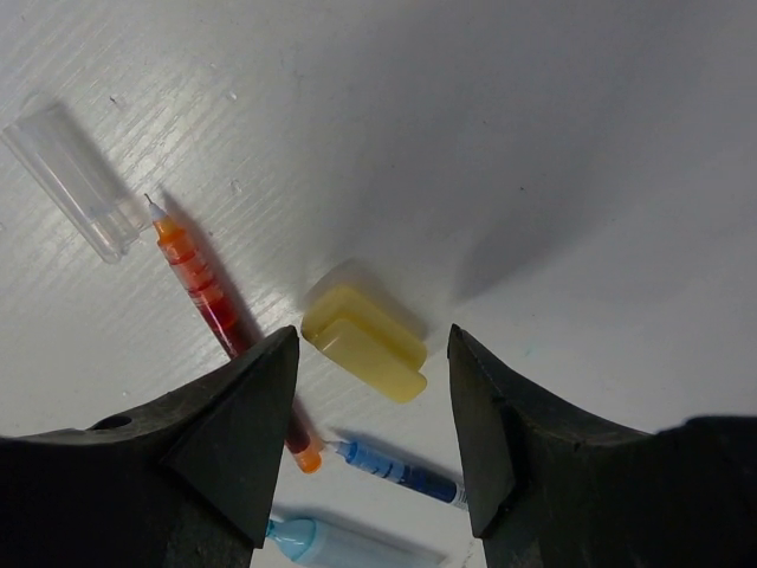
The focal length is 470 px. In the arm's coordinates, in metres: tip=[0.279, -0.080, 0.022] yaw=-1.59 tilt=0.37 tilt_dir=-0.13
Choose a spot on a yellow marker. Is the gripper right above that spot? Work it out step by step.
Yellow marker: at (345, 326)
Spot straight below the gripper: (371, 339)
Gap right in the picture ≈ -0.007 m
Gap up in the picture ≈ 0.006 m
Picture right, in the arm's axes = (cos(yaw), sin(yaw)) = (cos(-1.59), sin(-1.59)) = (-0.019, -1.000)
Picture up, in the arm's axes = (-sin(yaw), cos(yaw)) = (1.000, -0.019)
Move = gap right * picture right + gap up * picture up = -0.007 * (-0.019, -1.000) + 0.006 * (1.000, -0.019) = (0.006, 0.007) m
Target = tip + move = (0.279, -0.080) + (0.006, 0.007) = (0.285, -0.073) m
Length of the move = sqrt(0.006^2 + 0.007^2) = 0.009 m
Lined up (within 0.02 m)? 0.009 < 0.02, so yes
